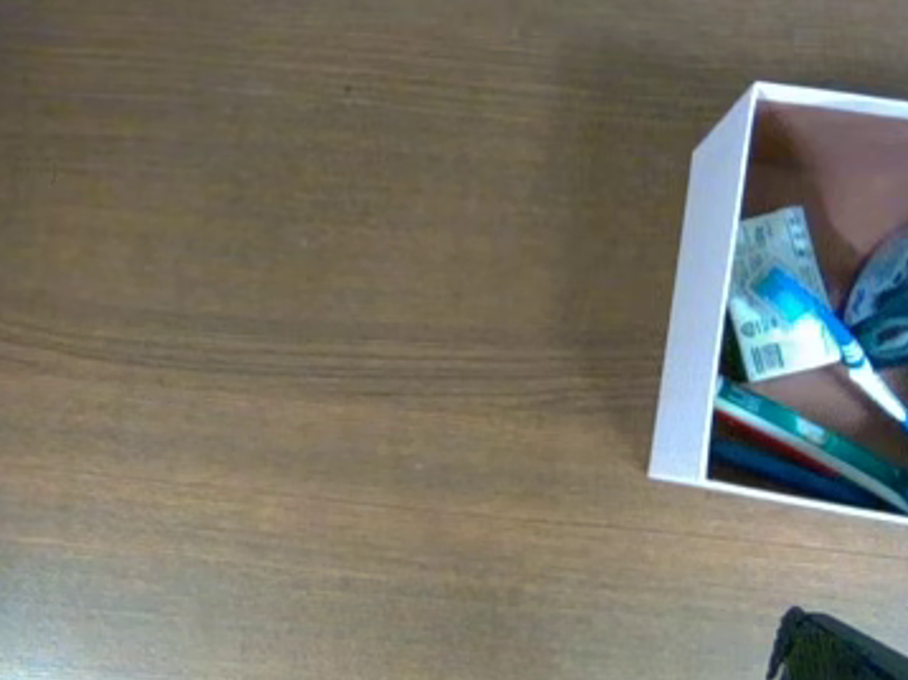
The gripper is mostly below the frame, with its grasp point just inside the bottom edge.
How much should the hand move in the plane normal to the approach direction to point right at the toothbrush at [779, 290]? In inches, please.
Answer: 7.9 inches right / 3.0 inches down
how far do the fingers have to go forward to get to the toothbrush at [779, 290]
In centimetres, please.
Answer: 32.8 centimetres
